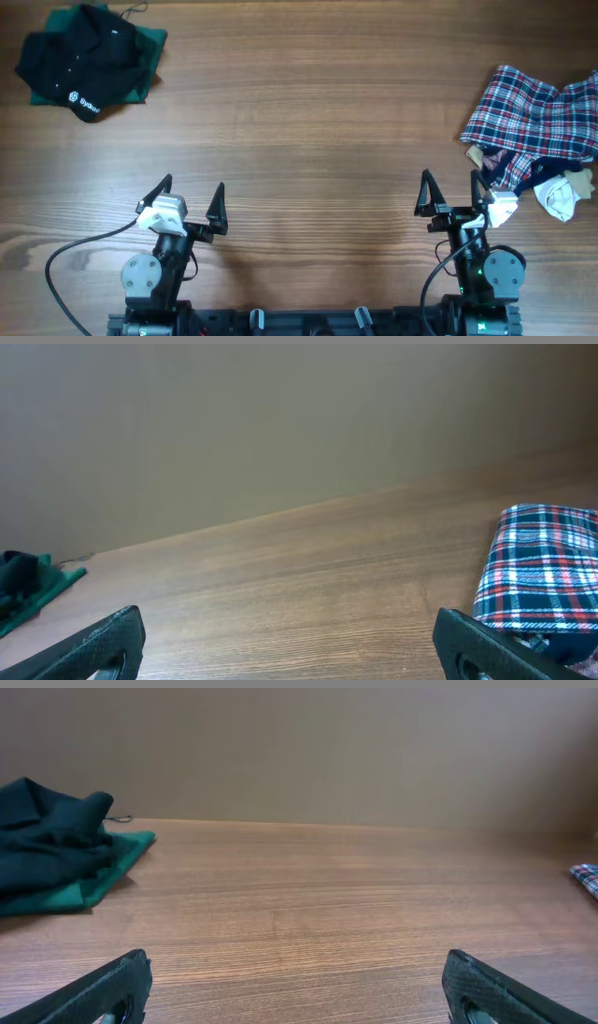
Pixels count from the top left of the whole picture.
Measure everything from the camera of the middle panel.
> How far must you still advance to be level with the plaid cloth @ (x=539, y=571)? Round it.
~0.16 meters
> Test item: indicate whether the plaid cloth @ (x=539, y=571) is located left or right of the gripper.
right
